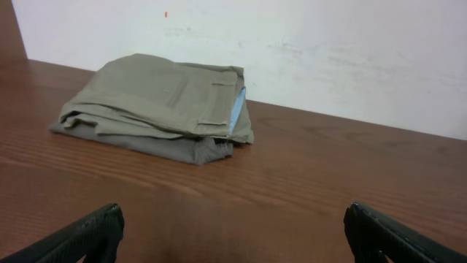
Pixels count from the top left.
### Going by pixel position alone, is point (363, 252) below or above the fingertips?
below

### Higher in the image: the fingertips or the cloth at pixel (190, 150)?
the cloth at pixel (190, 150)

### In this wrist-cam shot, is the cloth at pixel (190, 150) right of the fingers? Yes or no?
no

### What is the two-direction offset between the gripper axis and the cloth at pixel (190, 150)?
left: 7.0 cm; down: 11.8 cm

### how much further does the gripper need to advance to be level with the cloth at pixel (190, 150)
25.0 cm

